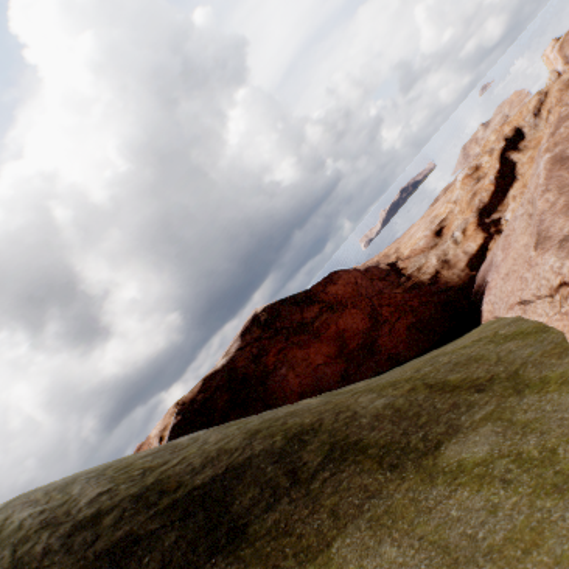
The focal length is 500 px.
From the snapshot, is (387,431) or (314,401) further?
(314,401)

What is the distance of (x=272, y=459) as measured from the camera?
12786 millimetres

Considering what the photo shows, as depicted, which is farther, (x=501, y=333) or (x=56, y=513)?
(x=501, y=333)

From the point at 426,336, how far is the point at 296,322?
25.3 ft

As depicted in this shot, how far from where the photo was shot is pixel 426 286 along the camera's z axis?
32119 millimetres

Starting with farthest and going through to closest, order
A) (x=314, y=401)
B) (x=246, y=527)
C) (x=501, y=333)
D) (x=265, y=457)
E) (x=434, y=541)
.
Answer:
1. (x=314, y=401)
2. (x=501, y=333)
3. (x=265, y=457)
4. (x=246, y=527)
5. (x=434, y=541)

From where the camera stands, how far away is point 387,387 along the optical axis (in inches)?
588

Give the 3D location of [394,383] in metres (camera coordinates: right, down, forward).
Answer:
(3.53, 3.16, 15.24)

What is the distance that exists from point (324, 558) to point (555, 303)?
9.67 meters

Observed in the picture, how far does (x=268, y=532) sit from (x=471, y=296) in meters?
23.8

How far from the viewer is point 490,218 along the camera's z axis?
35922 mm

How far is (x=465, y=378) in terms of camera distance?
13124 millimetres

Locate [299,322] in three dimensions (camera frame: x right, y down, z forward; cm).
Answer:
(105, 230, 2900)

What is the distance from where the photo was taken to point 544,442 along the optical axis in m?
8.28

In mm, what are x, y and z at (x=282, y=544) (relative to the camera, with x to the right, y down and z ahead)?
(2, 5244, 9811)

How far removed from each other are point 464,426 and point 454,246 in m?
28.1

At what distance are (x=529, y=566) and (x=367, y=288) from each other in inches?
1058

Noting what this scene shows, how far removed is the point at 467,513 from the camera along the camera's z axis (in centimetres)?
778

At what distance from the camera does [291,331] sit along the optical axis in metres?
28.5

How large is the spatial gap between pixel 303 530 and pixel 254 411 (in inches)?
574

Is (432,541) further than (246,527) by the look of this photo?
No

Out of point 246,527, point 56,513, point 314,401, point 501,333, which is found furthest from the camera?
point 314,401

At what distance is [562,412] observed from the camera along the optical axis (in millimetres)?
8903
